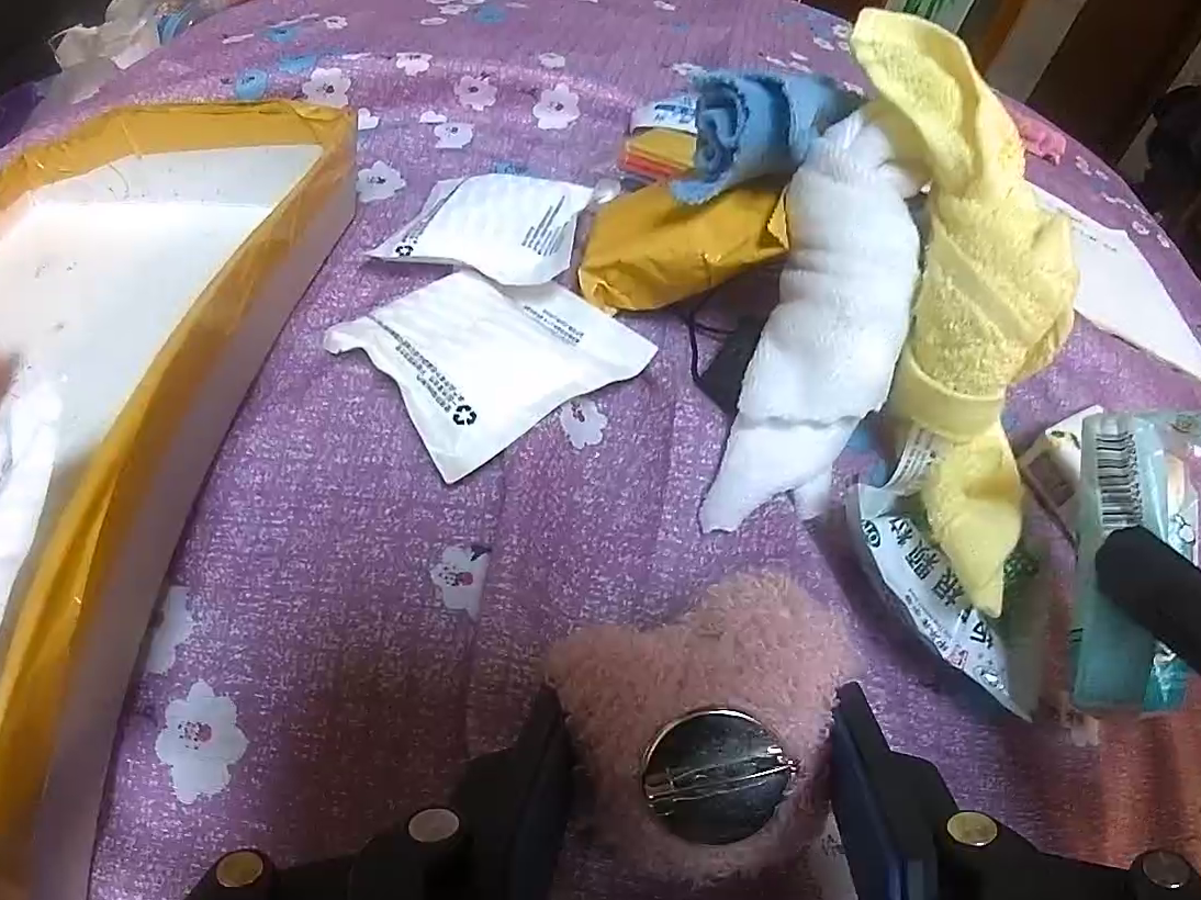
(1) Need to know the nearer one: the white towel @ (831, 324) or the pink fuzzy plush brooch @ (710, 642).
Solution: The pink fuzzy plush brooch.
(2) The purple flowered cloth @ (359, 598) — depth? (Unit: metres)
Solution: Approx. 0.143 m.
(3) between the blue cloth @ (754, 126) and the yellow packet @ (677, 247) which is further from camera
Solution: The yellow packet.
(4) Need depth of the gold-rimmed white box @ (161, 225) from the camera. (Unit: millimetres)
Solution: Approx. 181 mm.
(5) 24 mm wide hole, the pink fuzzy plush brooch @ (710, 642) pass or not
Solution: Nope.
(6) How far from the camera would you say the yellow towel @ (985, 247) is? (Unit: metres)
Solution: Approx. 0.162 m.
